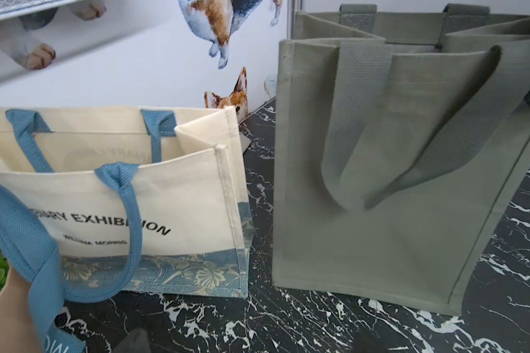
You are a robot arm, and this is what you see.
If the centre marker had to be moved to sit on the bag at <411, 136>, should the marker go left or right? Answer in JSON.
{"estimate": "right"}

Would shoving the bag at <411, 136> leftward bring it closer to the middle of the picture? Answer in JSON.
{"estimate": "yes"}

